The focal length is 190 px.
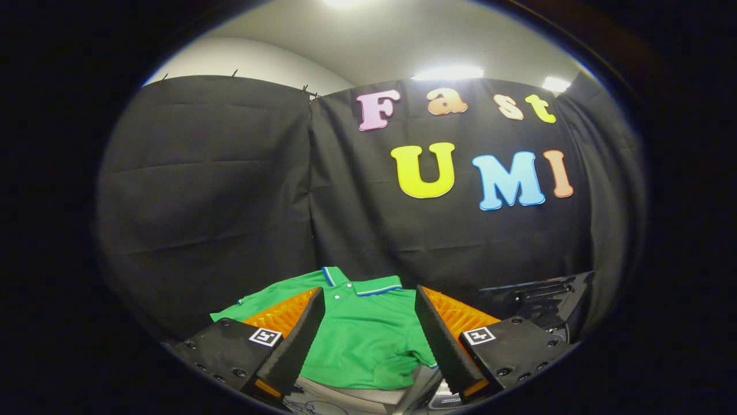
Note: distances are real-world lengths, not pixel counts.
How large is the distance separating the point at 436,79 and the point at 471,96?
0.260 meters

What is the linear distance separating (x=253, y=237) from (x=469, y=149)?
1106 millimetres

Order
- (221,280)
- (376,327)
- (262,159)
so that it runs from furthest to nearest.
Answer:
(262,159) > (221,280) > (376,327)

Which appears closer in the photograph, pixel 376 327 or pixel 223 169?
pixel 376 327

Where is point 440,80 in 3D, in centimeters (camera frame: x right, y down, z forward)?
(41.9, -95.4, 81.1)

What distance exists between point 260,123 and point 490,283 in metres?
1.448

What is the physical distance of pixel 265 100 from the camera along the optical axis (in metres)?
0.689

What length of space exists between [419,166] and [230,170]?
86.9 cm

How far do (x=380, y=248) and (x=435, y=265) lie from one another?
0.292m

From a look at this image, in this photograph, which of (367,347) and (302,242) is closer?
(367,347)

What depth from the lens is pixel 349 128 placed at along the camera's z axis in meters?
0.947

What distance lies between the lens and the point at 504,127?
708mm

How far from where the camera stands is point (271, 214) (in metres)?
0.766

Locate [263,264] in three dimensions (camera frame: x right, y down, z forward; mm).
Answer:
(-484, 252, 713)

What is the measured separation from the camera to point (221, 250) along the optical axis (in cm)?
56.6

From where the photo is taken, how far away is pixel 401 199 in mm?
913

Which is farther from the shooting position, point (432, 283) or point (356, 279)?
point (356, 279)

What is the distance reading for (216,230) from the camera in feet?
1.804

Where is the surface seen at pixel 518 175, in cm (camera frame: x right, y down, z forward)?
(70.2, -22.0, 69.1)

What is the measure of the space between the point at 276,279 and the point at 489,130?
4.426 feet

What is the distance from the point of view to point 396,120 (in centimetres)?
91.0

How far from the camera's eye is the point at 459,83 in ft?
2.535

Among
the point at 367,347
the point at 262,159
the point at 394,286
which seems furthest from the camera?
the point at 262,159
